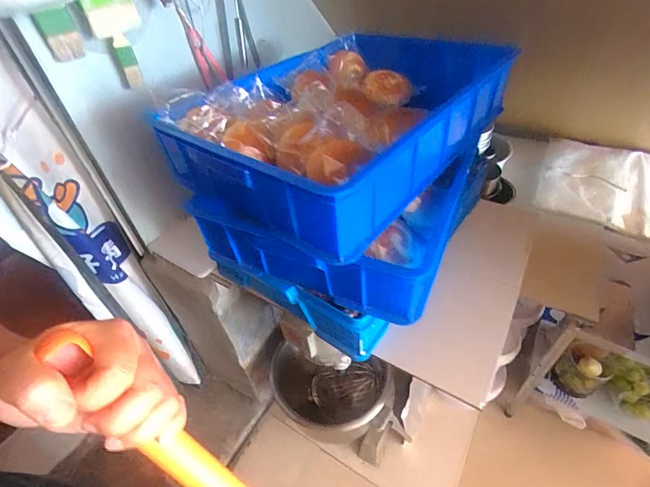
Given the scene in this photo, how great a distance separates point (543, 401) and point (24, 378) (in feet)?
4.501

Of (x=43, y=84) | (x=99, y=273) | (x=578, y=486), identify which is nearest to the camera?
(x=43, y=84)

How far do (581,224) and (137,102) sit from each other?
4.131 feet

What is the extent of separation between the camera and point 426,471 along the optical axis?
1107 mm

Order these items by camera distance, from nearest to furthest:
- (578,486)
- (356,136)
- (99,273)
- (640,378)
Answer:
(356,136) → (99,273) → (640,378) → (578,486)

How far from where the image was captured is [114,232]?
3.026 feet

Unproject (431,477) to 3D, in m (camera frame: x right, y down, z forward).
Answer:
(0.341, 0.747, 1.093)

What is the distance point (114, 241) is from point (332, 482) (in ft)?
3.413

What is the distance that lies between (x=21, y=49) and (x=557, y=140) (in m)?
1.716

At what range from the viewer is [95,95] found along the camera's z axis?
0.710 meters

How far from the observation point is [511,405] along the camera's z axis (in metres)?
1.194

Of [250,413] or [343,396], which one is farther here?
[250,413]

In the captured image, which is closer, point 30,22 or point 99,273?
point 30,22

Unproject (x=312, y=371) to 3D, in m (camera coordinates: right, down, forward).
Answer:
(-0.041, 0.406, 1.089)

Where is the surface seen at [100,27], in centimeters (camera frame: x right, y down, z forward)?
(-39.2, -37.6, 59.6)

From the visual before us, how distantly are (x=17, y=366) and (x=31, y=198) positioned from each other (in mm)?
653

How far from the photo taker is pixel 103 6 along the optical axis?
23.46 inches

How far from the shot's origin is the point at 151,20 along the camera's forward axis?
73.9cm

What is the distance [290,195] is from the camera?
1.325ft

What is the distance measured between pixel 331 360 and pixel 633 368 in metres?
0.879

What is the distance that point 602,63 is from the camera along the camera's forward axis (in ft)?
3.796

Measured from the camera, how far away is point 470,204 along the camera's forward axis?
794 millimetres

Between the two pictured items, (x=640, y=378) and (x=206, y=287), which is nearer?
(x=206, y=287)
